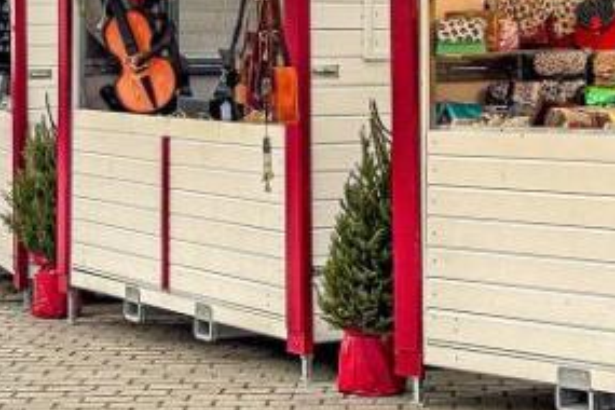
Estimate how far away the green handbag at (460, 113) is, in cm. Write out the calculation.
Edge pixels: (436, 113), (483, 113)
Physical size ~ 20.1 cm
Size in pixels = 483 - 436 = 47 px
Focal length ~ 1860 px
Distance from the camera = focal length * physical size / size in pixels = 1860 * 20.1 / 47 = 795.4 cm
